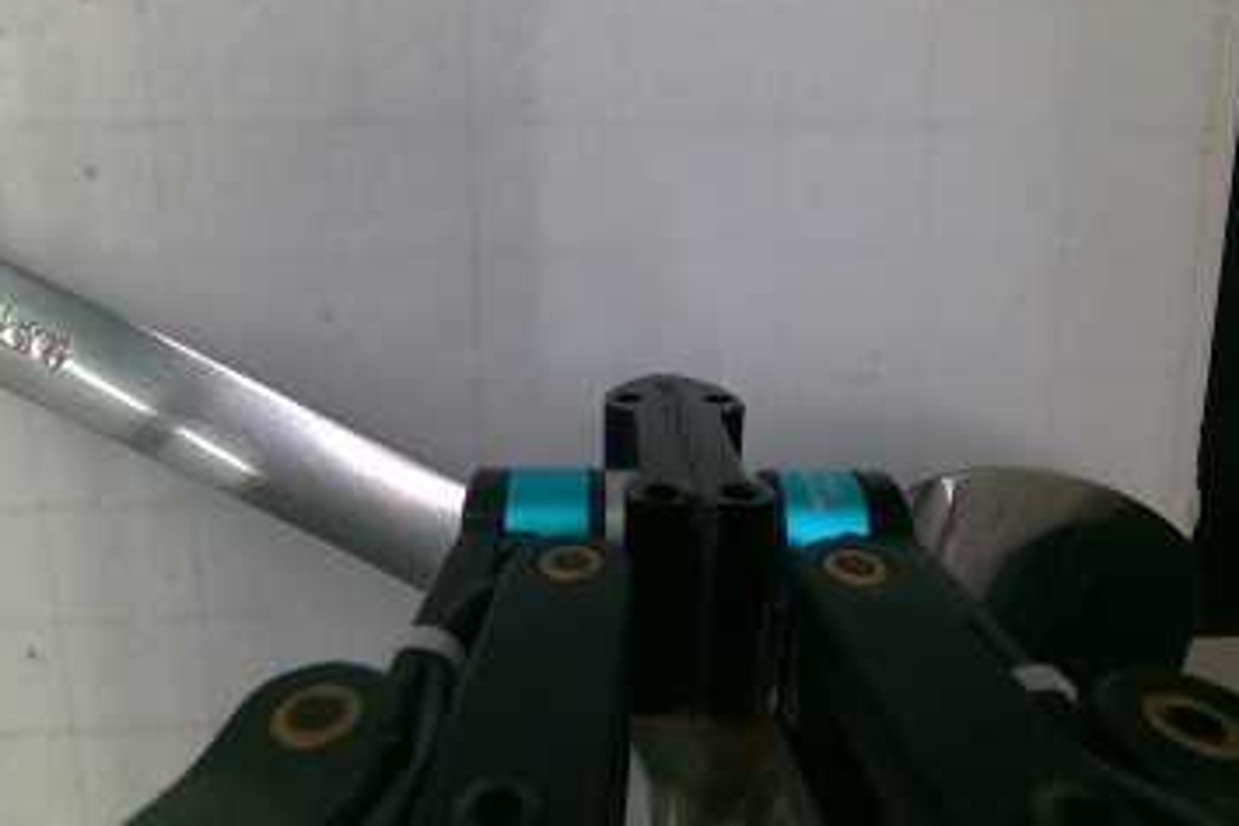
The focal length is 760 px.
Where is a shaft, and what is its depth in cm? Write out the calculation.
Position in the image: (148, 397)
Edge pixels: (116, 440), (165, 339)
Size in the image = sqrt((165 - 116)**2 + (440 - 339)**2) = 112 px
Actual size ~ 1.6 cm
Depth = focal length * actual size / size in the image = 760 * 1.6 / 112 = 10.9 cm
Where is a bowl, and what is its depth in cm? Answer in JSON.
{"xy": [1076, 547], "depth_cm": 10.4}
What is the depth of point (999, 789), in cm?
3.9
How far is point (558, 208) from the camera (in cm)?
11.8
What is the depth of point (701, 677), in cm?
6.7
